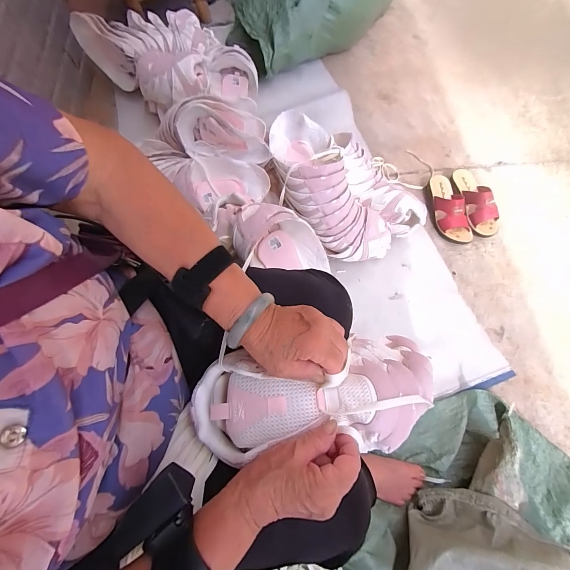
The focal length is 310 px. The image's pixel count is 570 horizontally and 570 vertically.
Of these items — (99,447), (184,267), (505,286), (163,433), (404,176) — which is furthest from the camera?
(404,176)

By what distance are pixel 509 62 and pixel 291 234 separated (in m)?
1.242

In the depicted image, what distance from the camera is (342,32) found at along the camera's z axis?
1.038 m

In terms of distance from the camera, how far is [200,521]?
0.252 m

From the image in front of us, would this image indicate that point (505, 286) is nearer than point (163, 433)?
No

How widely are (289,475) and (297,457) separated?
0.015m

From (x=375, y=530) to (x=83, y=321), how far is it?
67.1 centimetres

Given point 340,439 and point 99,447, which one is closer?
point 99,447

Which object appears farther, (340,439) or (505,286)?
(505,286)

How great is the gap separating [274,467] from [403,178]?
94.7cm

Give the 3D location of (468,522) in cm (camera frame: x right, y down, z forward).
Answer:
(35.5, 46.0, 59.2)

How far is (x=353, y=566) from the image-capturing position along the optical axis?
590 millimetres

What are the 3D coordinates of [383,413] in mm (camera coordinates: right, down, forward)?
(100, 131, 310)

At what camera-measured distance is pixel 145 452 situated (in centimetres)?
30.0

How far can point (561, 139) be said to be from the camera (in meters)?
1.038

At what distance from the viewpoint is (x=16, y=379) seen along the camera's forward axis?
0.612 ft

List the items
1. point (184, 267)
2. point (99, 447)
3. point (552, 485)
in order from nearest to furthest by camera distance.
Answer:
1. point (99, 447)
2. point (184, 267)
3. point (552, 485)

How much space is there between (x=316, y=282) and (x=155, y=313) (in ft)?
0.646

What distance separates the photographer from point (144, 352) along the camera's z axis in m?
0.320

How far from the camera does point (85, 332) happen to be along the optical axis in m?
0.224

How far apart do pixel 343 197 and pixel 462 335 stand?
0.474 metres

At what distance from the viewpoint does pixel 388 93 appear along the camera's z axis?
1115 millimetres

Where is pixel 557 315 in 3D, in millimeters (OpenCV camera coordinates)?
(724, 81, 811)
